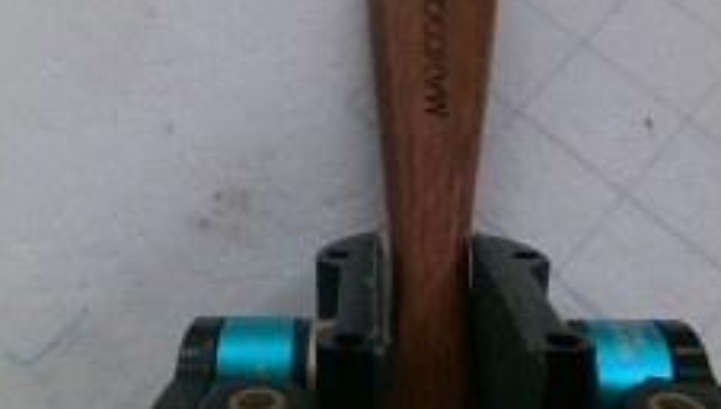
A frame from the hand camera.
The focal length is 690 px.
Q: In this picture, how far from the camera is the spot at (486, 359), in inches?
A: 3.4
Q: In this picture, how far from the camera is the wooden spatula at pixel (432, 84), in inches?
A: 4.1
Q: In this picture, how far from the camera is the spot at (59, 196), in inches?
A: 4.8
Q: In this picture, how far from the camera is the spot at (52, 151), in inches?
A: 5.0
Q: In this picture, how far from the camera is the spot at (33, 55), in inches?
A: 5.3
